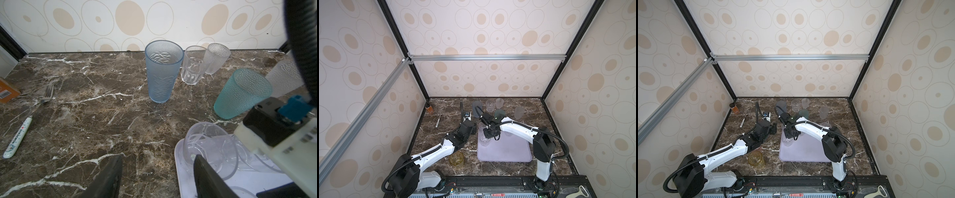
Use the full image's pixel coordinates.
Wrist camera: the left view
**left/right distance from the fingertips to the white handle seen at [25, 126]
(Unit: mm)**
My estimate is 304 mm to the left.

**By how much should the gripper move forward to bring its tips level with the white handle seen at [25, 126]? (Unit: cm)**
Close to 14.6 cm.

